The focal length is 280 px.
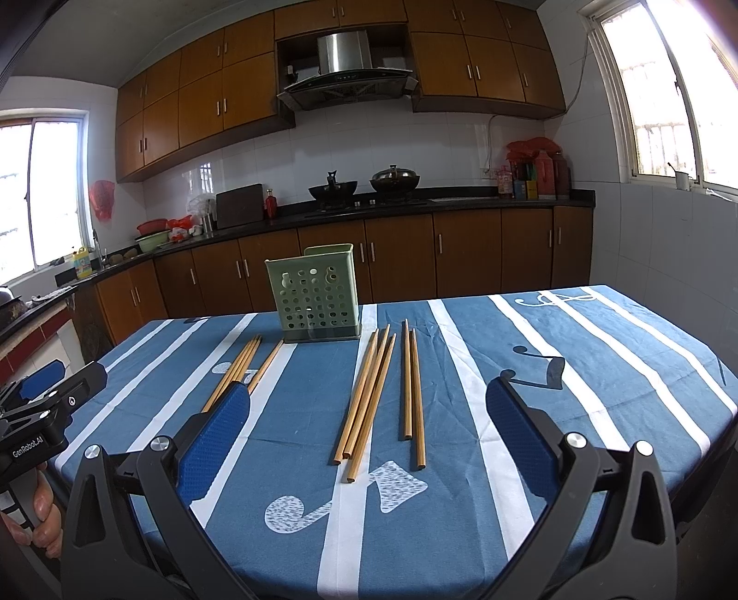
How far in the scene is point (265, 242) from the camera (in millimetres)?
1541

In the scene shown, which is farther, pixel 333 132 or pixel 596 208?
pixel 333 132

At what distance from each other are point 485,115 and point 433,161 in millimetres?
603

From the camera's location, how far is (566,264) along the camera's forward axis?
1.53 metres

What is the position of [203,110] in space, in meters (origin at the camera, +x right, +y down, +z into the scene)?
(-1.149, -1.320, 1.404)

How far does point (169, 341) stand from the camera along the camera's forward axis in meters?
0.49

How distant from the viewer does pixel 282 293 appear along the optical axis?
42.7cm

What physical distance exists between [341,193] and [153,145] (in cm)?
159.0

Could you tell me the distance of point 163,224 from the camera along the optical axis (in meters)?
1.88

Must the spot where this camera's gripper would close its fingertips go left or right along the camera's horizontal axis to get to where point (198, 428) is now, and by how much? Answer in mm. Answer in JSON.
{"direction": "left", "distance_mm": 56}

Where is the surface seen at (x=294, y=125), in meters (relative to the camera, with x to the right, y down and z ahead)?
(-0.549, -1.294, 1.787)

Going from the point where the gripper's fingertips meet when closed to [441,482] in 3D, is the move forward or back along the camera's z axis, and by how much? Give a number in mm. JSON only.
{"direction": "forward", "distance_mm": 66}

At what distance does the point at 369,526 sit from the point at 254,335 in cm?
40.4

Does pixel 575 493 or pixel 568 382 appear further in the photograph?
pixel 568 382

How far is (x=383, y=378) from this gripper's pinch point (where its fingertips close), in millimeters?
222

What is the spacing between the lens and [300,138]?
183.5cm

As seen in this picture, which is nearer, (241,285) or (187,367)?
(187,367)

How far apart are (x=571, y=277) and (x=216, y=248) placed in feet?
7.53

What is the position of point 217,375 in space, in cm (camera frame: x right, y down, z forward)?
(-22.8, 11.3, 37.7)

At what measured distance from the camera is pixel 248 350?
0.44 meters

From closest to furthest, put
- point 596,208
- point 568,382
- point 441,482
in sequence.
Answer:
point 441,482, point 568,382, point 596,208

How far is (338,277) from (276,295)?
0.10 meters

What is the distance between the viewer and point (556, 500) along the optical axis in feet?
0.14

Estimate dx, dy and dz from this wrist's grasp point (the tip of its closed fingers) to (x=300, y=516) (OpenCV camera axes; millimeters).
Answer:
(-55, 135, 44)

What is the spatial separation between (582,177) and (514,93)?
0.74 m

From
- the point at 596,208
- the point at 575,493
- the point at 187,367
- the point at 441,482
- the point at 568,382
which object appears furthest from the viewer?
the point at 596,208

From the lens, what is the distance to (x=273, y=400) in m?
0.32
